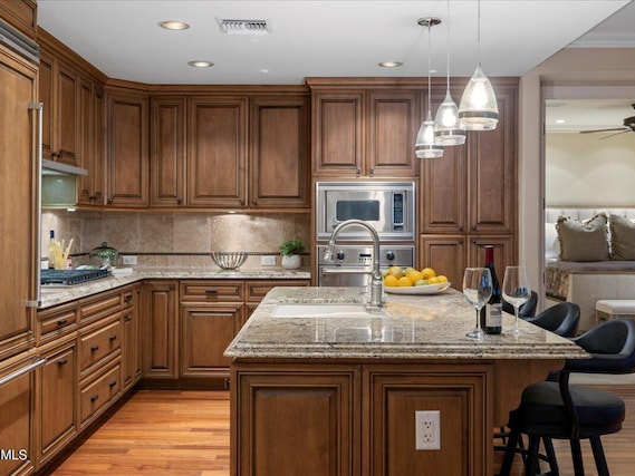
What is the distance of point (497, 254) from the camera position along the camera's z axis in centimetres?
491

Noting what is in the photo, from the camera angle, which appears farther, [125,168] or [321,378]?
[125,168]

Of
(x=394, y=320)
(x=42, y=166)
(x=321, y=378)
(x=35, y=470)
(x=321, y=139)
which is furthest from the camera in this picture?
(x=321, y=139)

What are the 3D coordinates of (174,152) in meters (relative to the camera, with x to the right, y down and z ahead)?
(-1.16, -0.69, 5.08)

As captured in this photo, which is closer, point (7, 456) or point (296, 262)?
point (7, 456)

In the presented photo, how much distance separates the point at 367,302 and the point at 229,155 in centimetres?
265

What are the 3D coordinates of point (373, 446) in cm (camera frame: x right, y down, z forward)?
(17, 65, 196)

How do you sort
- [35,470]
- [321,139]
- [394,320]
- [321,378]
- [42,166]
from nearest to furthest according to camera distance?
[321,378] → [394,320] → [35,470] → [42,166] → [321,139]

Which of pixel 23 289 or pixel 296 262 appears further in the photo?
pixel 296 262

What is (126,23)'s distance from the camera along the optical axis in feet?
11.7

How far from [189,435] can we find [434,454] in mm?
2157

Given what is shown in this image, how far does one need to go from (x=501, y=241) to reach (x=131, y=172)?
9.73 feet

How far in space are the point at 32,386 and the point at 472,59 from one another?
3.40 metres

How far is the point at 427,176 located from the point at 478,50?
113cm

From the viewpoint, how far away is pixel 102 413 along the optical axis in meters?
3.86

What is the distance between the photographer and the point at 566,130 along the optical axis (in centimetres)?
870

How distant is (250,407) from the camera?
194 cm

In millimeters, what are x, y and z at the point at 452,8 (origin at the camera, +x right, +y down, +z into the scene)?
(704, -1200, 3313)

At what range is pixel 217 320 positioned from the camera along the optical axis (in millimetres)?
4812

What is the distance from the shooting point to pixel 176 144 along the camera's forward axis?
16.7ft

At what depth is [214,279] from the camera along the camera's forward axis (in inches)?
189

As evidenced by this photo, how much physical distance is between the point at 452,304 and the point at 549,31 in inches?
76.5

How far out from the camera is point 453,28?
366cm
